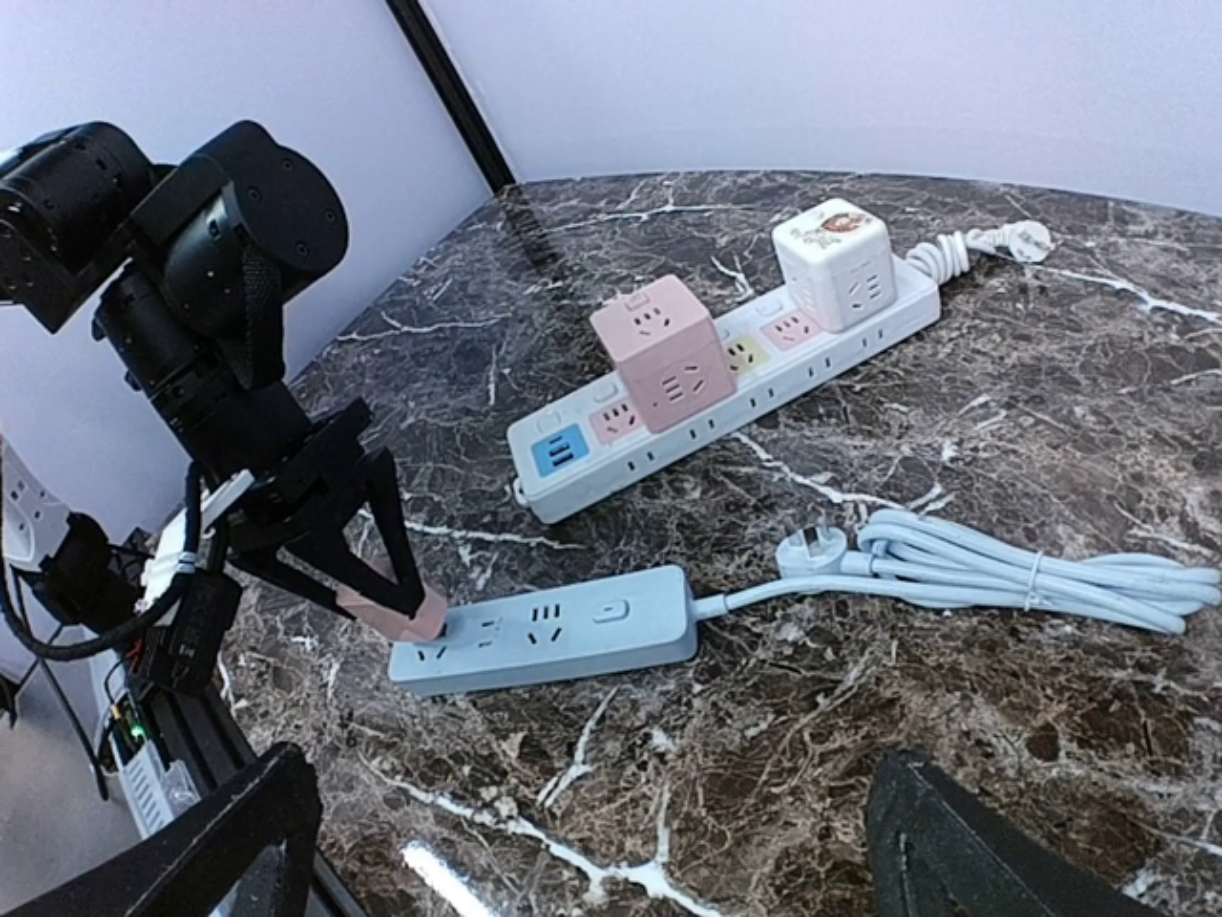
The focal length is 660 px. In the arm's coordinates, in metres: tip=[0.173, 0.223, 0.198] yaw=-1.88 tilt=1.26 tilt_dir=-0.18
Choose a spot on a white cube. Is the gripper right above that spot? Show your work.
White cube: at (833, 249)
Spot straight below the gripper: (770, 899)
Error right in the picture ~ 0.106 m
Error up in the picture ~ 0.297 m
Picture right, in the arm's axes = (cos(yaw), sin(yaw)) = (cos(-1.88), sin(-1.88)) = (-0.304, -0.953)
Picture up, in the arm's axes = (-sin(yaw), cos(yaw)) = (0.953, -0.304)
Move = error right * picture right + error up * picture up = 0.106 * (-0.304, -0.953) + 0.297 * (0.953, -0.304) = (0.251, -0.191) m
Goal = tip + move = (0.173, 0.223) + (0.251, -0.191) = (0.424, 0.032) m
Distance to move = sqrt(0.251**2 + (-0.191)**2) = 0.315 m
Lined up (within 0.02 m)? 0.315 >= 0.02, so no
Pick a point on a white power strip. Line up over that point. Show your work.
White power strip: at (579, 449)
Spot straight below the gripper: (770, 899)
Error right in the picture ~ -0.074 m
Error up in the picture ~ 0.260 m
Picture right, in the arm's axes = (cos(yaw), sin(yaw)) = (cos(-1.88), sin(-1.88)) = (-0.304, -0.953)
Picture up, in the arm's axes = (-sin(yaw), cos(yaw)) = (0.953, -0.304)
Move = error right * picture right + error up * picture up = -0.074 * (-0.304, -0.953) + 0.260 * (0.953, -0.304) = (0.270, -0.009) m
Goal = tip + move = (0.173, 0.223) + (0.270, -0.009) = (0.443, 0.214) m
Distance to move = sqrt(0.270**2 + (-0.009)**2) = 0.270 m
Lined up before moving (within 0.02 m)? 0.270 >= 0.02, so no
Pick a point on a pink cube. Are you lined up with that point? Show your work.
Pink cube: at (659, 339)
Spot straight below the gripper: (770, 899)
Error right in the picture ~ -0.003 m
Error up in the picture ~ 0.263 m
Picture right, in the arm's axes = (cos(yaw), sin(yaw)) = (cos(-1.88), sin(-1.88)) = (-0.304, -0.953)
Picture up, in the arm's axes = (-sin(yaw), cos(yaw)) = (0.953, -0.304)
Move = error right * picture right + error up * picture up = -0.003 * (-0.304, -0.953) + 0.263 * (0.953, -0.304) = (0.252, -0.077) m
Goal = tip + move = (0.173, 0.223) + (0.252, -0.077) = (0.425, 0.146) m
Distance to move = sqrt(0.252**2 + (-0.077)**2) = 0.264 m
Lined up (within 0.02 m)? 0.264 >= 0.02, so no
